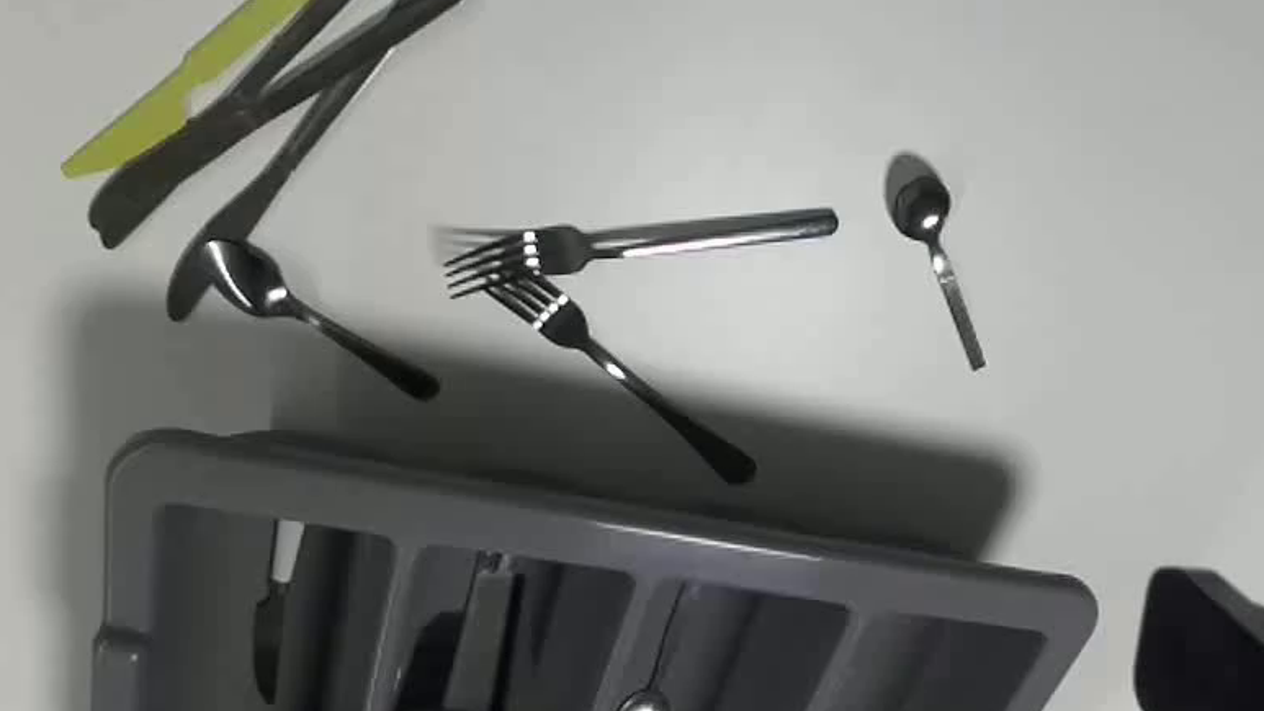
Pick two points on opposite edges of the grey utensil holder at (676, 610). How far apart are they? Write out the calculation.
Physical size ≈ 52.9 cm
Edge pixels: (94, 653), (1076, 653)
Apparent size = 1076 - 94 = 982 px
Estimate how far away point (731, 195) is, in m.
0.571
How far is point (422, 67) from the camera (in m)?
0.520
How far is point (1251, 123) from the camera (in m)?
0.581
